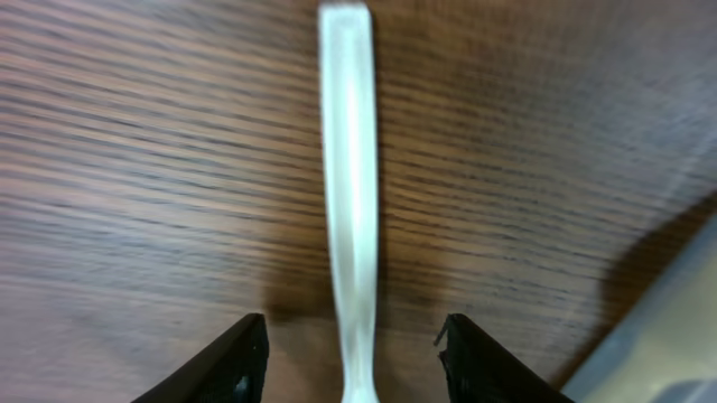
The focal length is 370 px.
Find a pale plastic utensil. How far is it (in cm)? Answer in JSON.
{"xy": [344, 18], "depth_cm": 6.8}
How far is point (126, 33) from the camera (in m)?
0.069
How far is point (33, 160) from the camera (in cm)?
8.0
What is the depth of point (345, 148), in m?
0.078
